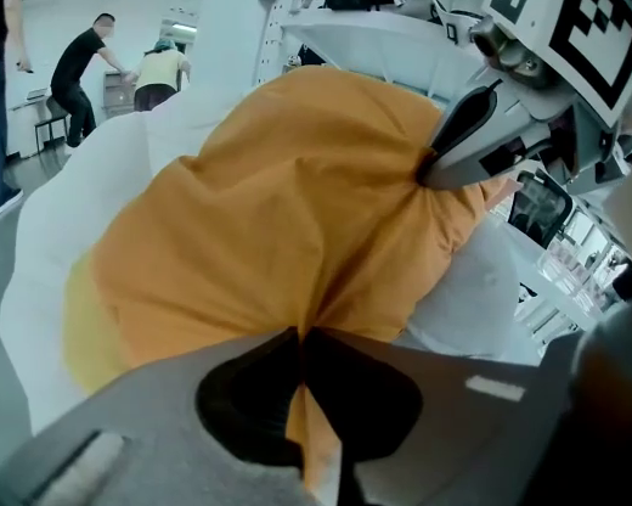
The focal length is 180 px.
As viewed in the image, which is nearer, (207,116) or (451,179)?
(451,179)

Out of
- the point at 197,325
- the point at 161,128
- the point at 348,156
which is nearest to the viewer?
the point at 197,325

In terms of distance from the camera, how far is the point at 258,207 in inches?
4.98

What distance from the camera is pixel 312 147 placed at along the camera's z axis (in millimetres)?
142

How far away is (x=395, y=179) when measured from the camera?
0.476 ft

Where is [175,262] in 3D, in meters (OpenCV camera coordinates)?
(-0.107, 0.009, 0.118)

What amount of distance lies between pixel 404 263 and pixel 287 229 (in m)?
0.094

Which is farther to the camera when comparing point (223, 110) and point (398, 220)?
point (223, 110)

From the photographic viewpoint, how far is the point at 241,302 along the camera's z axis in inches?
4.63

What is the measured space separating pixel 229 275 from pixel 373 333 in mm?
114

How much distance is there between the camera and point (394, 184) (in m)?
0.145

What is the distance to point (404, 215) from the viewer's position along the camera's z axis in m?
0.144

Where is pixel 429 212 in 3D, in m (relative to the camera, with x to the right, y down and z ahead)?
(0.102, -0.035, 0.149)

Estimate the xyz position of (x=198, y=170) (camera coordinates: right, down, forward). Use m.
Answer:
(-0.107, -0.075, 0.138)

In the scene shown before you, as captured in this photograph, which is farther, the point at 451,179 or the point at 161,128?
the point at 161,128

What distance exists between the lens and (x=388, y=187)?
143 millimetres

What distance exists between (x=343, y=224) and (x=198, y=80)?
677 mm

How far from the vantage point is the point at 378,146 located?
0.472ft

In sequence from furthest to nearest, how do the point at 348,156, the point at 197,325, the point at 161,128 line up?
the point at 161,128 → the point at 348,156 → the point at 197,325

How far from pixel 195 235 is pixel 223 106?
36.5cm

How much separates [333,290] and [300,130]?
0.455ft

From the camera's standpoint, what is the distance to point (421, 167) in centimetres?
14.5

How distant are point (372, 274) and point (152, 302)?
0.571ft
